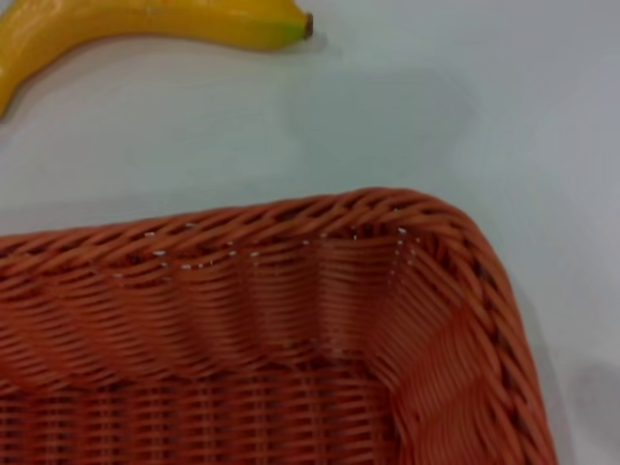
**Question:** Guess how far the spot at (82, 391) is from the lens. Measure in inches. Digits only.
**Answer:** 11.1

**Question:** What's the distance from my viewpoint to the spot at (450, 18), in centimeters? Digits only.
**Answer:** 36.1

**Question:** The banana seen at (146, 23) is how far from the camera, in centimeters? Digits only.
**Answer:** 35.1

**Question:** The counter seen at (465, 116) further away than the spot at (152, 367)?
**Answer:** yes

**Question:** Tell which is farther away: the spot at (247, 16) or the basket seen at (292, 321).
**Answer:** spot at (247, 16)

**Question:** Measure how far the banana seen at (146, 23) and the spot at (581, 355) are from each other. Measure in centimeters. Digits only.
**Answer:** 29.9

